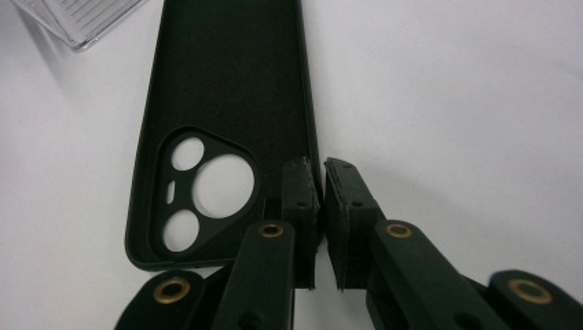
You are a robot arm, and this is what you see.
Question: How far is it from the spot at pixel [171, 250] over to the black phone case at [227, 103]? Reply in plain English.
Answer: Best guess: 6.7 centimeters.

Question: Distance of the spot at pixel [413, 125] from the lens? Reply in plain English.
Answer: 12.1 centimeters, roughly.

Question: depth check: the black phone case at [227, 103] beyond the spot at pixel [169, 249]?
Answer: yes

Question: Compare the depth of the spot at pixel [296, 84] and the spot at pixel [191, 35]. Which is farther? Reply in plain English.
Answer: the spot at pixel [191, 35]

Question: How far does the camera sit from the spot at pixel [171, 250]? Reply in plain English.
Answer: That's 11.5 centimeters.

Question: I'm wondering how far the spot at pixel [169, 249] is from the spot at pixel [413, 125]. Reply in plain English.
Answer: About 10.8 centimeters apart.

